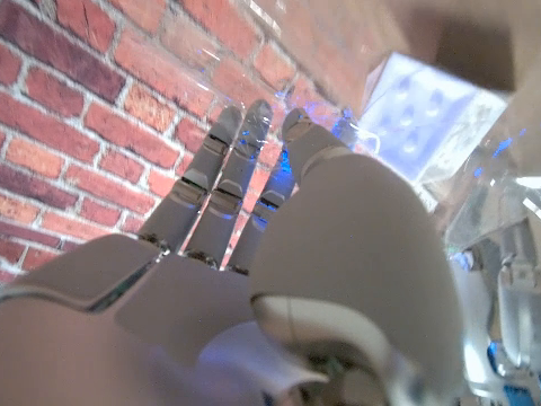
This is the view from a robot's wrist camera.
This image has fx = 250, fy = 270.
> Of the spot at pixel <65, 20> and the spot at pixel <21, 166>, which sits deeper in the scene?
the spot at pixel <21, 166>
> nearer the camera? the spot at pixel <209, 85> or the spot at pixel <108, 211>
the spot at pixel <209, 85>
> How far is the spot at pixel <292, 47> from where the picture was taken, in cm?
48.6 centimetres
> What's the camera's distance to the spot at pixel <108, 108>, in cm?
47.8 centimetres
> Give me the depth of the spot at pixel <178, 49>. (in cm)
46.3 centimetres
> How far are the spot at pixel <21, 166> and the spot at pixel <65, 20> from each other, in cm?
27.9 centimetres
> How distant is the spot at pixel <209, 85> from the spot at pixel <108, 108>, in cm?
19.8 centimetres
